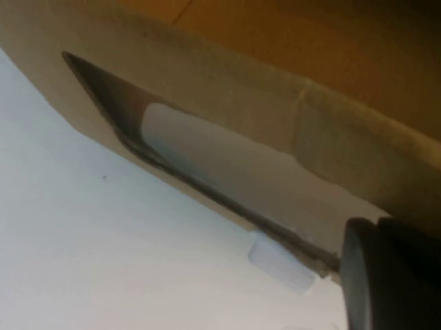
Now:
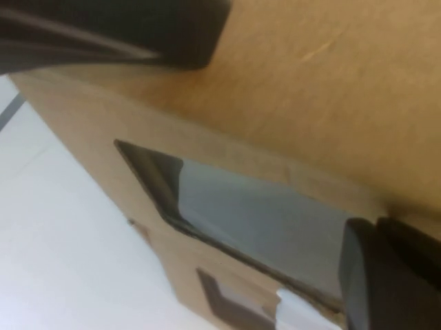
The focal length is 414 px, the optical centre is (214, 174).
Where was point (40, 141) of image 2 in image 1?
out of view
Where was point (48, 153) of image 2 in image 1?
out of view
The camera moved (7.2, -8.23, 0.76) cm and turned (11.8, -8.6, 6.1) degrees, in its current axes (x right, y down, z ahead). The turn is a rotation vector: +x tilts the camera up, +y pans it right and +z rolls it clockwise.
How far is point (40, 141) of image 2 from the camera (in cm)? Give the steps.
Same point in image 1: out of view, so can't triangulate
Depth: about 62.6 cm
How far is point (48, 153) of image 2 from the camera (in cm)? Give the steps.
Same point in image 1: out of view, so can't triangulate
Depth: about 60.6 cm
